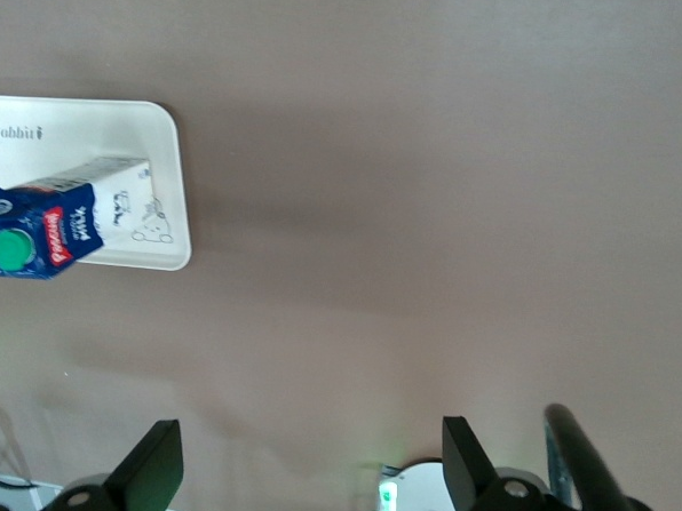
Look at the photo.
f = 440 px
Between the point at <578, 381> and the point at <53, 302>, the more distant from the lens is the point at <53, 302>.
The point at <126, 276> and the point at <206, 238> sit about 14.8 cm from each other.
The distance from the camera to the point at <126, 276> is 63.5 cm.
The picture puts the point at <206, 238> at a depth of 58.8 cm.
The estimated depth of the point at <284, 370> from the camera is 65.7 cm.
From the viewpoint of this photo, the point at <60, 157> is 57.1 cm away.
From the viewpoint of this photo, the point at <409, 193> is 52.2 cm away.
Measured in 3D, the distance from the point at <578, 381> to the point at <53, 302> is 77.3 cm.
